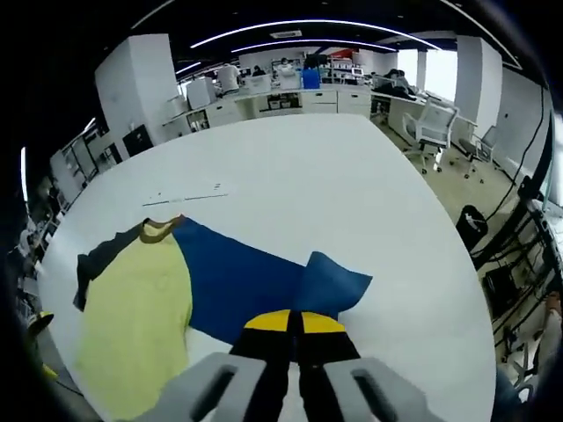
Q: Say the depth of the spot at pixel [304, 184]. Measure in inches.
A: Depth: 14.4in.
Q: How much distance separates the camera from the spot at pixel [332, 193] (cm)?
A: About 33.6cm from the camera.
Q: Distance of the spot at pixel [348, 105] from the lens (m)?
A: Approximately 1.673m.
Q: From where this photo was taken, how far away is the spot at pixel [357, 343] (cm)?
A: 16.4cm.
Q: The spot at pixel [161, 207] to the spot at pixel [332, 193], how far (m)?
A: ~0.403m
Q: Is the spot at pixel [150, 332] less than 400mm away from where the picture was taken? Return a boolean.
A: True
